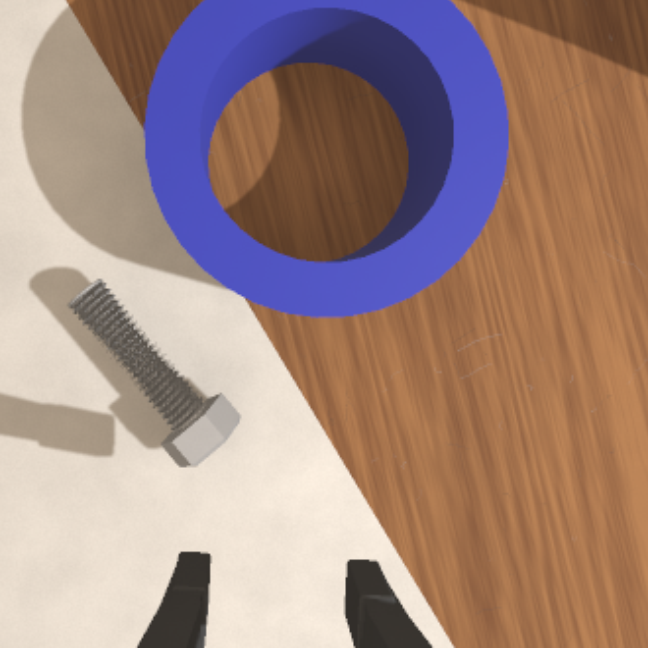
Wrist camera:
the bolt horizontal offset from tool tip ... left by 3.6 centimeters
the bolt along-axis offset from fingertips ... 5.9 centimeters
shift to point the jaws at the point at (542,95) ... right by 10.5 centimeters and up by 14.4 centimeters
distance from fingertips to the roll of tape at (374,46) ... 16.3 centimeters
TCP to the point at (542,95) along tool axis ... 7.8 centimeters
